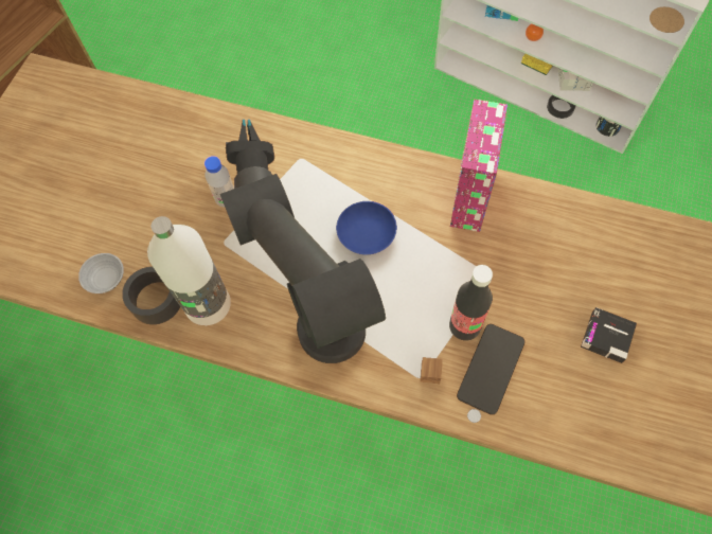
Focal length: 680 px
Please determine how far apart pixel x=371, y=218 and the box at x=479, y=164 are.
[a] 0.08 m [b] 0.28 m [c] 0.15 m
Answer:
[b] 0.28 m
Depth estimate for pixel x=371, y=218, please.
[a] 0.26 m [b] 0.79 m [c] 1.37 m [d] 0.45 m
Answer:
[c] 1.37 m
Please verify whether the lens is less than 0.48 m from the box at x=479, y=164.
[a] No [b] Yes
Answer:
[a] No
Estimate the distance from the camera to the bottle at x=217, y=178.
[a] 0.62 m [b] 2.76 m [c] 1.31 m
Answer:
[c] 1.31 m
What's the range from the camera to pixel x=472, y=210?
[a] 0.79 m [b] 1.29 m
Answer:
[b] 1.29 m
Judging from the image, how far is pixel x=207, y=173 from pixel x=604, y=317?
[a] 0.79 m [b] 1.62 m [c] 0.39 m [d] 0.19 m
Answer:
[a] 0.79 m
What is the range offset of pixel x=253, y=482 behind pixel x=207, y=173?
[a] 1.07 m [b] 0.75 m
Answer:
[b] 0.75 m
Looking at this photo, what's the depth of pixel x=348, y=209?
[a] 1.35 m [b] 2.36 m [c] 7.18 m [d] 4.11 m
Answer:
[a] 1.35 m
